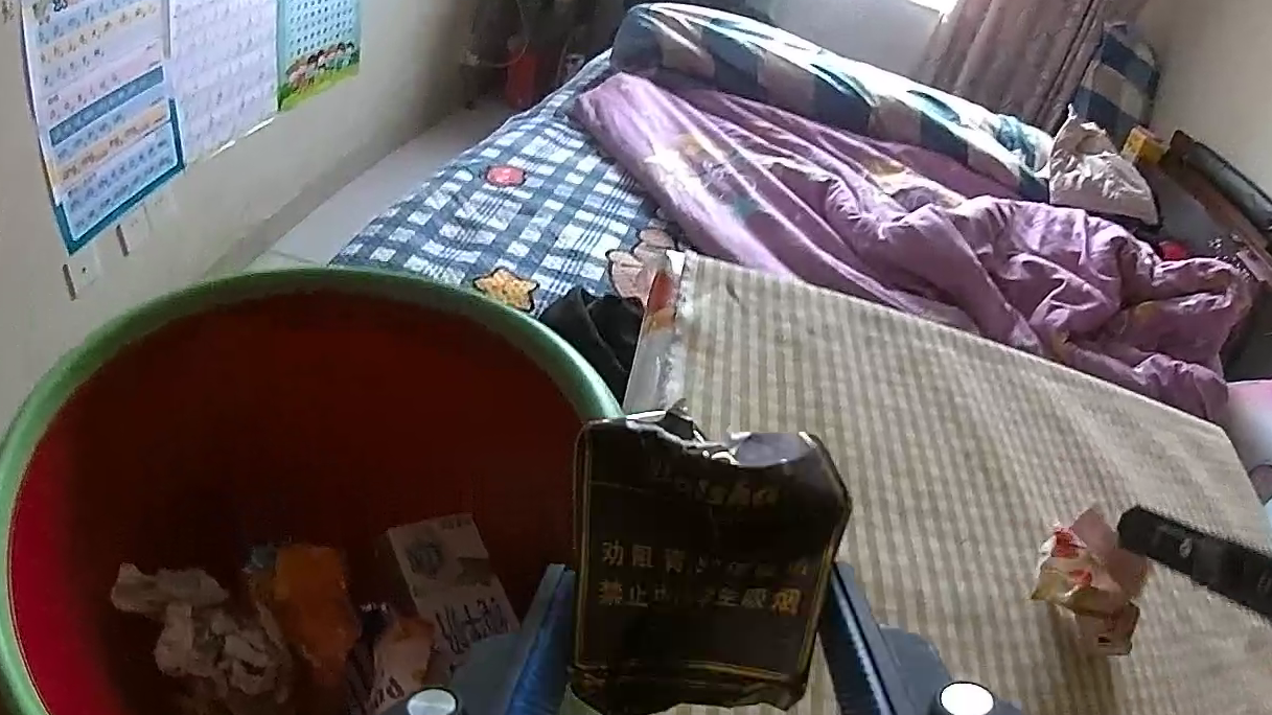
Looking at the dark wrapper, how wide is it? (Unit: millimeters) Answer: About 44 mm
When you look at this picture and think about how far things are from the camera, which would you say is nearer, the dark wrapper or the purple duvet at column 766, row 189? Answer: The dark wrapper
